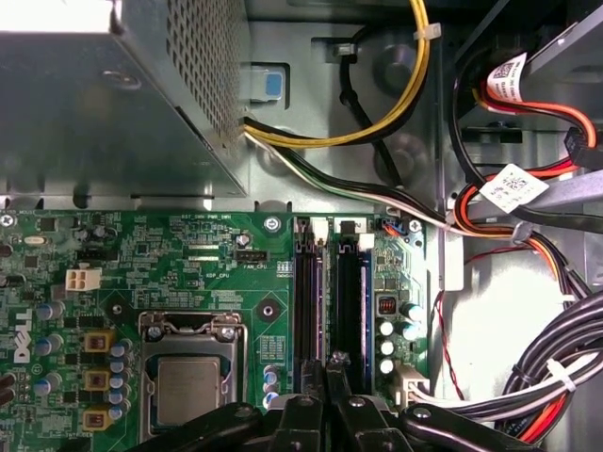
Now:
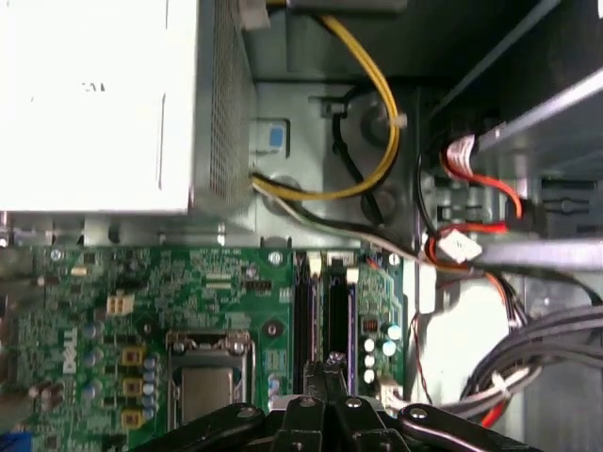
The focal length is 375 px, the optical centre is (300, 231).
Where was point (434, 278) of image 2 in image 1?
[461, 251]
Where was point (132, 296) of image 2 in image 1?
[98, 269]
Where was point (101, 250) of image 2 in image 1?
[62, 214]
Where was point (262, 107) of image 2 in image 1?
[257, 50]
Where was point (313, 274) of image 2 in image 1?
[318, 240]
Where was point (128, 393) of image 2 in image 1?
[92, 387]
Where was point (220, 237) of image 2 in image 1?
[206, 201]
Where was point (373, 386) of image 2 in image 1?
[392, 378]
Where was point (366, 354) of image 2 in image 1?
[384, 339]
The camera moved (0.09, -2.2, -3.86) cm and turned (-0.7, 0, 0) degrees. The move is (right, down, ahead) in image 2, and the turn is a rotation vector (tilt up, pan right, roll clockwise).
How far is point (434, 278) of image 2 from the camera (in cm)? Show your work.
Same point in image 1: (461, 251)
Lens distortion: small
Without the rotation = (461, 251) rotated by (0.7, 0, 0) degrees = (461, 246)
Parallax in y = 246 − 278 = -32 px
Pixels from centre = 246 − 231 = 15 px
Depth = (focal length × move down − pixels from centre × move ahead) ÷ parallax = (375 × (-2.2) − 15 × (-3.86)) ÷ (-32) = (-825 − (-57.9)) ÷ (-32) = -767.1 ÷ (-32) = 24.0 cm
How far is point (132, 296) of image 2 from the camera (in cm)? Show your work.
Same point in image 1: (98, 269)
Lens distortion: small
Without the rotation = (98, 269) rotated by (0.7, 0, 0) degrees = (98, 264)
Parallax in x = 98 − 132 = -34 px
Pixels from centre = 98 − 300 = -202 px
Depth = (focal length × move right − pixels from centre × move ahead) ÷ parallax = (375 × 0.09 − (-202) × (-3.86)) ÷ (-34) = (33.75 − 779.72) ÷ (-34) = -745.97 ÷ (-34) = 21.9 cm
